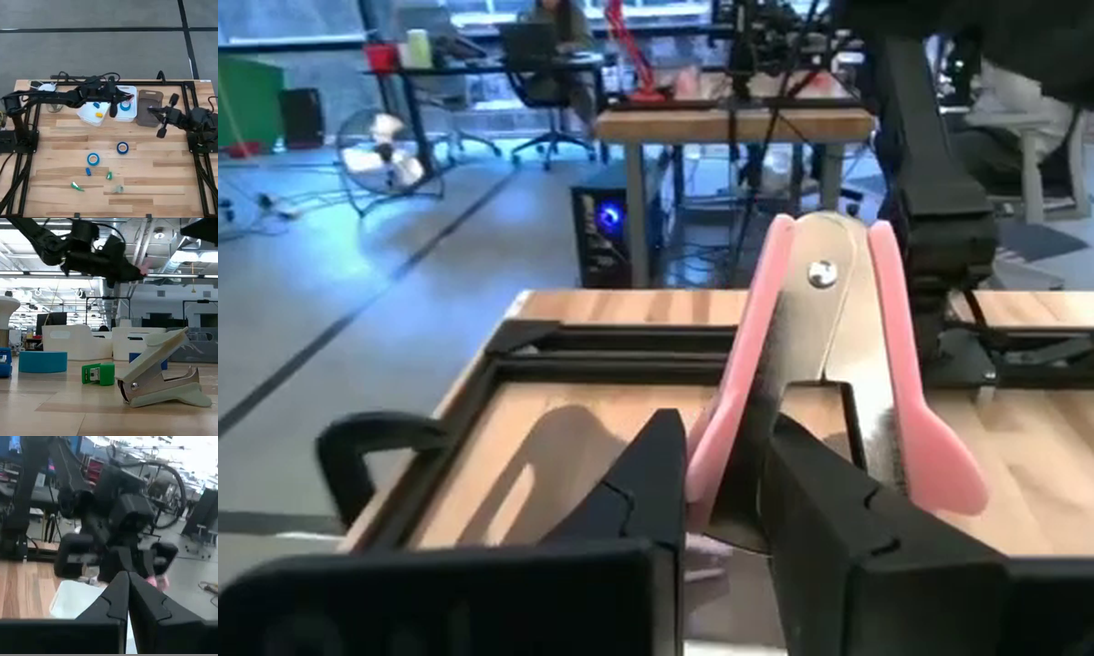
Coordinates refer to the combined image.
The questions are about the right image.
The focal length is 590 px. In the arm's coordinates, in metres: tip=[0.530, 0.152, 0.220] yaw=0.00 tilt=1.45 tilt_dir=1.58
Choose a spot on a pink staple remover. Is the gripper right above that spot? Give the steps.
Pink staple remover: pixel (831, 356)
Where the gripper would land: (733, 437)
Offset right in the image ≈ 0.017 m
Offset up in the image ≈ 0.000 m
Image right, in the arm's axes = (cos(yaw), sin(yaw)) = (cos(0.00), sin(0.00)) = (1.000, 0.000)
Image up, in the arm's axes = (-sin(yaw), cos(yaw)) = (0.000, 1.000)
Move = offset right × image right + offset up × image up = 0.017 × (1.000, 0.000) + 0.000 × (0.000, 1.000) = (0.017, 0.000) m
New position = tip + move = (0.530, 0.152) + (0.017, 0.000) = (0.547, 0.152) m
Distance to move = √(0.017² + 0.000²) = 0.017 m
Lined up (within 0.02 m)? 0.017 < 0.02, so yes
